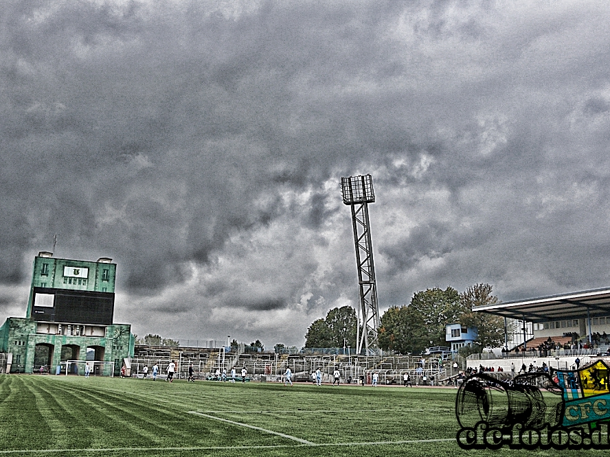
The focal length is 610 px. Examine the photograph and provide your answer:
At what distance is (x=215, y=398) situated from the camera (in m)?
20.4

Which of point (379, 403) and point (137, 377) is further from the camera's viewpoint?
point (137, 377)

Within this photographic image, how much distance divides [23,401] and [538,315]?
69039 millimetres

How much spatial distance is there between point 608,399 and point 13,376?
53.4m

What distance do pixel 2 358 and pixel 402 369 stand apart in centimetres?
4825

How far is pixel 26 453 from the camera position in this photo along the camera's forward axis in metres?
7.43

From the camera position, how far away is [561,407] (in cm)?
649

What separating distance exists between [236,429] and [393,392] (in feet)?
67.5

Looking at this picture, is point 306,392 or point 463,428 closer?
point 463,428

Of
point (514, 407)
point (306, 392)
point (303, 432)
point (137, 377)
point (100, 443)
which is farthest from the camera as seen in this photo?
point (137, 377)

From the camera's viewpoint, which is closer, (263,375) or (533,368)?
(533,368)

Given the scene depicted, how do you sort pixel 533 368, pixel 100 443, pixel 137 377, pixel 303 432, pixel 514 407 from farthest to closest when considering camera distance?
pixel 137 377
pixel 533 368
pixel 303 432
pixel 100 443
pixel 514 407

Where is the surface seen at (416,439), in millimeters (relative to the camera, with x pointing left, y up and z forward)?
(-1671, -3166, 9218)

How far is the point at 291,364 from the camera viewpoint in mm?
78669

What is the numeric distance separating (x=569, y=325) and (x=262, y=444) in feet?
237

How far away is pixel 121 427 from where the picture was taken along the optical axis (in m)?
10.1

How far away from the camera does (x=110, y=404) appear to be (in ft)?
51.8

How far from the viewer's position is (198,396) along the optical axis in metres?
21.3

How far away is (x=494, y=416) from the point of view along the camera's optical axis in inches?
277

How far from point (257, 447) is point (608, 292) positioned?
58.7 m

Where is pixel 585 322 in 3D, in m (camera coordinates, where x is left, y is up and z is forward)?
(-32.34, -10.89, 71.34)

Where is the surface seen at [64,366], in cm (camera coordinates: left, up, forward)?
(3109, -1787, 7841)

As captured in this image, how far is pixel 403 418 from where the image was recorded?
42.1ft
